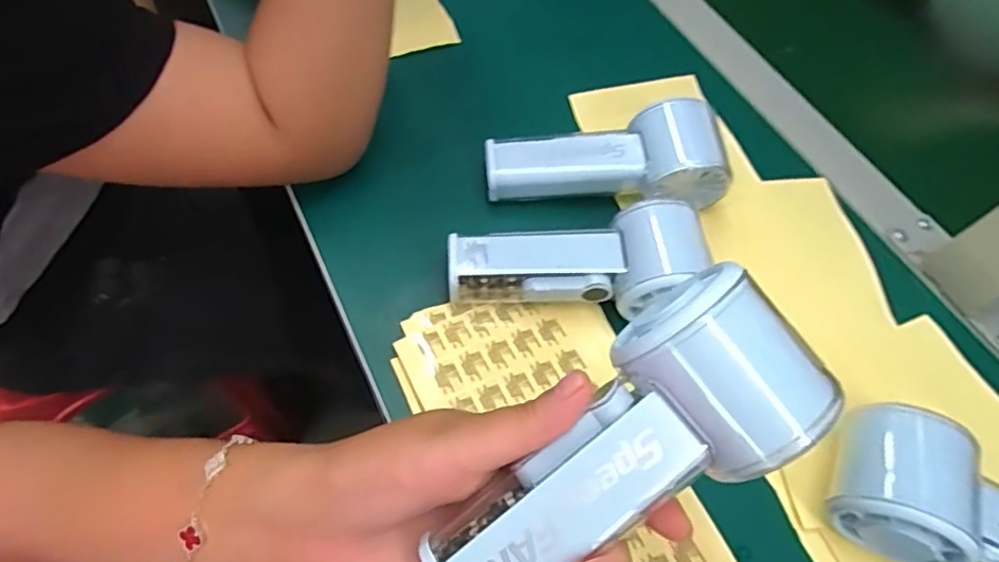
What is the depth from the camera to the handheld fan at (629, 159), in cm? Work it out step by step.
Edge pixels: (485, 152), (726, 152)
Physical span across the view ≈ 15.6 cm
Span in pixels = 726 - 485 = 241 px
Focal length ≈ 620 px
Distance from the camera = focal length · physical span / span in pixels = 620 · 15.6 / 241 = 40.1 cm
